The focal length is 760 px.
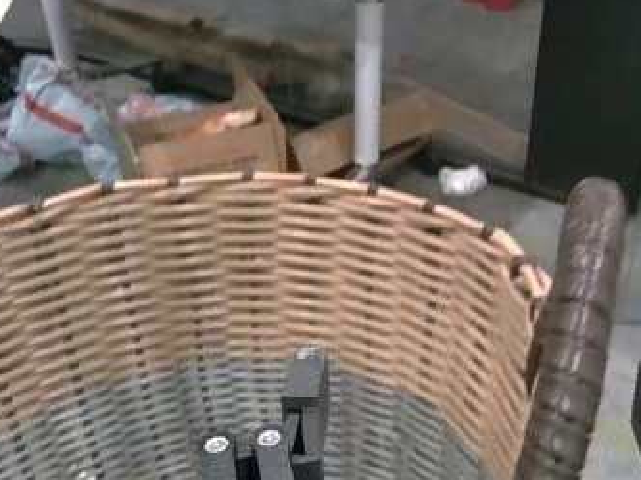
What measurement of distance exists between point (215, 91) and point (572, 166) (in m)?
1.158

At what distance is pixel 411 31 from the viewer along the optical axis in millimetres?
1990

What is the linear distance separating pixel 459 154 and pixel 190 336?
1647 millimetres

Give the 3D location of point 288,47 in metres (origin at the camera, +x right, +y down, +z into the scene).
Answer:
(-0.095, -0.588, 2.306)

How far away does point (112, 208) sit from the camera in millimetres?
424

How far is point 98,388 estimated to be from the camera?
44.4cm

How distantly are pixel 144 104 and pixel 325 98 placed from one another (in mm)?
595

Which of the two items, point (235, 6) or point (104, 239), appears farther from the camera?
point (235, 6)

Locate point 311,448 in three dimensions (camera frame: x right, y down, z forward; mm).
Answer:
(-1, 41, 155)

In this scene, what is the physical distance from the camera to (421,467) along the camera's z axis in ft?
1.472

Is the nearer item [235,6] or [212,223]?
[212,223]

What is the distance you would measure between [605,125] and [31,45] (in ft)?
6.300

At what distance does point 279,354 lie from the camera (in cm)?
46.6

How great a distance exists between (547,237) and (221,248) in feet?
4.747

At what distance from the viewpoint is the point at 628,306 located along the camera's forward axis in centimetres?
148.8

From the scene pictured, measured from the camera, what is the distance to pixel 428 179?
6.529 ft

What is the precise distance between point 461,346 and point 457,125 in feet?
5.790

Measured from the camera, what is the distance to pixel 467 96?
2.046m

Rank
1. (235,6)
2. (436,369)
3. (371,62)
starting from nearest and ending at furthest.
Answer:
1. (436,369)
2. (371,62)
3. (235,6)

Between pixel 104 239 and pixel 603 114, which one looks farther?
pixel 603 114

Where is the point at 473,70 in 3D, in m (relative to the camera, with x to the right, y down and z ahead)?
(0.410, -0.459, 1.989)

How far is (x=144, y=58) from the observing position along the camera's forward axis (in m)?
2.596

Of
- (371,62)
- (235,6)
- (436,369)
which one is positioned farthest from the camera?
(235,6)
